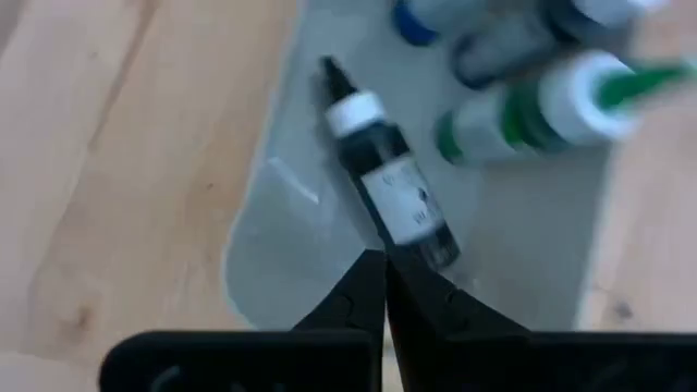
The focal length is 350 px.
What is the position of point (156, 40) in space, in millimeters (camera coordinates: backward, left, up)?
(-172, 95, 77)

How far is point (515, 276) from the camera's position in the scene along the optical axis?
173 mm

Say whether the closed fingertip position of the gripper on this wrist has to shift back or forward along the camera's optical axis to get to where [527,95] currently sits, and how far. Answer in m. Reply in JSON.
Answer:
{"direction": "forward", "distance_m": 0.025}

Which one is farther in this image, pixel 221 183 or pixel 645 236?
pixel 645 236

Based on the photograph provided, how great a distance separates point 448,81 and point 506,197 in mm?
76

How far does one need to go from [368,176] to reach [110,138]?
0.407ft

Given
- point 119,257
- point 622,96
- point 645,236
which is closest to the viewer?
point 622,96

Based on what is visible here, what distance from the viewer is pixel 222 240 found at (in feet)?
0.60

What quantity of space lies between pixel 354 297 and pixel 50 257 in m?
0.17

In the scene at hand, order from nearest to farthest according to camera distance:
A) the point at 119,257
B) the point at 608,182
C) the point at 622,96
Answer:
the point at 622,96, the point at 608,182, the point at 119,257

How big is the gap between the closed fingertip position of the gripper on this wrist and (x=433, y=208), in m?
0.07

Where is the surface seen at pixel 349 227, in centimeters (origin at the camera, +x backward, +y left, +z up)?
(-19.7, 0.1, -1.6)

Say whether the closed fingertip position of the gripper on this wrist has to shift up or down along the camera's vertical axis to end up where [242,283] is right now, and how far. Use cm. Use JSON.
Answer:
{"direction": "down", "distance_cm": 2.6}

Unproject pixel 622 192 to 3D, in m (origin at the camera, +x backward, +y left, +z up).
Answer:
(-0.249, -0.193, 0.004)

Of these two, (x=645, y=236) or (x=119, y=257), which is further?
(x=645, y=236)

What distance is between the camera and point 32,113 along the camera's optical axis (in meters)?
0.16

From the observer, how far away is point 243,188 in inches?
7.22

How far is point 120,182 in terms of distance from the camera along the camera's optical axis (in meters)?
0.17

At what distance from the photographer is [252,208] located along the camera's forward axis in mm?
185

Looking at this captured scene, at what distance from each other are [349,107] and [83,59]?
0.13 metres

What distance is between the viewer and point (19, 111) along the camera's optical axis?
15.8 centimetres

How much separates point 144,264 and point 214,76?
0.10m

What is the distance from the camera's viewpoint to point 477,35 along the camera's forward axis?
0.19 metres

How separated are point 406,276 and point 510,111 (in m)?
0.10

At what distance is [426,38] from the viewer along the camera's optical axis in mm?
198

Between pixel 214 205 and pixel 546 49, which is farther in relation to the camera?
pixel 214 205

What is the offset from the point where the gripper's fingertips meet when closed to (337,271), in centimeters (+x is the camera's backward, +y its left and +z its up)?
(-8.6, 1.8, -2.2)
